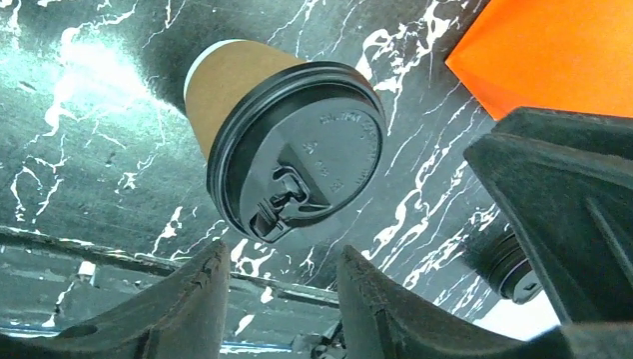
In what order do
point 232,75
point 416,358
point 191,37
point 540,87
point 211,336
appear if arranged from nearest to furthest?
point 416,358 < point 211,336 < point 232,75 < point 191,37 < point 540,87

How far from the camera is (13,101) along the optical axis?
20.3 centimetres

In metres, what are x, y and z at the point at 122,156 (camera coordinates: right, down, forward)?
(-0.114, -0.013, 0.247)

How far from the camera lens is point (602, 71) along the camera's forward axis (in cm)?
26.6

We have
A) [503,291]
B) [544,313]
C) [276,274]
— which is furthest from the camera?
[544,313]

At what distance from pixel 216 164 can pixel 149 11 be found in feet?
0.324

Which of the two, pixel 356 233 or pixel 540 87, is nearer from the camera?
pixel 540 87

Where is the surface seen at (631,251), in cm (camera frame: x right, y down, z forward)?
(8.2, 1.9, 11.6)

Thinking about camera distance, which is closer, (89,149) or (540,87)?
(89,149)

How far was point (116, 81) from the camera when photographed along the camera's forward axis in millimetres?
224

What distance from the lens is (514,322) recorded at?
2.384 ft

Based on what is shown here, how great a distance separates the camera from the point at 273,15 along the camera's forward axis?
0.252 m

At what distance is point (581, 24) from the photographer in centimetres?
27.8

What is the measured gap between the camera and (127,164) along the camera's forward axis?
251 mm

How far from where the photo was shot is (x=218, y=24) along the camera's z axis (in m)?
0.237

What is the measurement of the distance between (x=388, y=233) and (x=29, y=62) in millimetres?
334

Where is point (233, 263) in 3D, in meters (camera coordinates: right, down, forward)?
(-0.068, 0.068, 0.343)

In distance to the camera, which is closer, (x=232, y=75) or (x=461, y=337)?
(x=461, y=337)

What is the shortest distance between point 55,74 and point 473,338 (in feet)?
0.723

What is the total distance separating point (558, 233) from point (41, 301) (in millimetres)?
300

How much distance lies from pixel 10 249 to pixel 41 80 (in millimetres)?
109

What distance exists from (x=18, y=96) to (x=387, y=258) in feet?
1.188

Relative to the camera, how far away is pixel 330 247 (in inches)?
15.65
